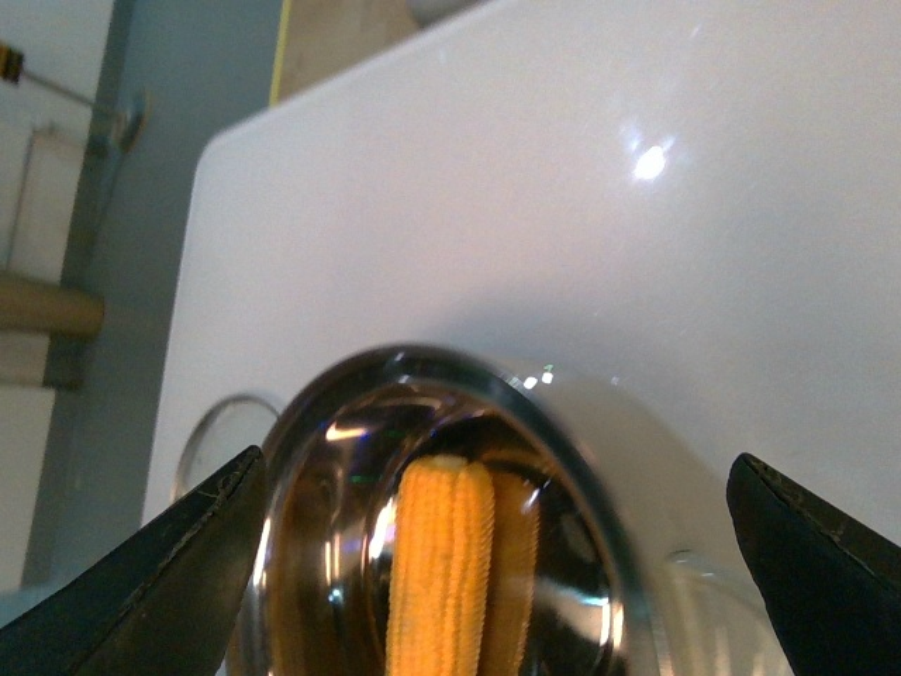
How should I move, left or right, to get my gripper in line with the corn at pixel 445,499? left
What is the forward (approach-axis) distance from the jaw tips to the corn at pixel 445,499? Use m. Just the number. 0.131
